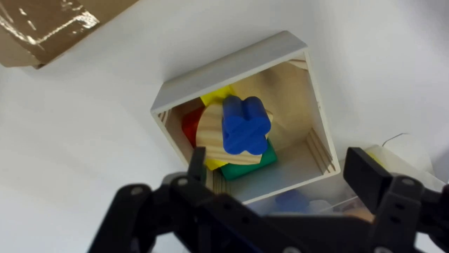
Measured across, the blue flowery block comes to 3.9 centimeters.
The actual distance between the blue flowery block @ (x=247, y=133) and the wooden box @ (x=228, y=72) is close to 5.3 centimeters.
The distance from the camera to the wooden box is 21.2 centimeters.
The camera's distance to the blue flowery block comes out to 20.5 centimeters.
